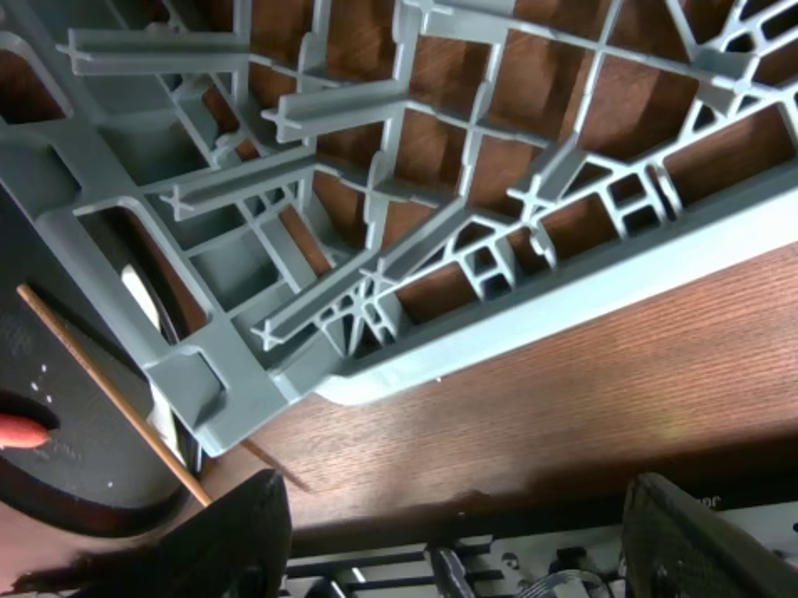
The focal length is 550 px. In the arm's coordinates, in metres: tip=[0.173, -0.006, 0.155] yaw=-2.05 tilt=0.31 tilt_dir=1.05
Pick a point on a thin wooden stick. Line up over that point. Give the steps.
Thin wooden stick: pixel (24, 290)
Where the gripper would land: (573, 238)
Error right in the image ≈ -0.366 m
Error up in the image ≈ -0.074 m
Image right, in the arm's axes = (cos(yaw), sin(yaw)) = (cos(-2.05), sin(-2.05)) = (-0.461, -0.887)
Image up, in the arm's axes = (-sin(yaw), cos(yaw)) = (0.887, -0.461)
Move = error right × image right + error up × image up = -0.366 × (-0.461, -0.887) + (-0.074) × (0.887, -0.461) = (0.103, 0.359) m
Goal = tip + move = (0.173, -0.006) + (0.103, 0.359) = (0.276, 0.353) m
Distance to move = √(0.103² + 0.359²) = 0.373 m
Lined up already (within 0.02 m)? 0.373 ≥ 0.02, so no
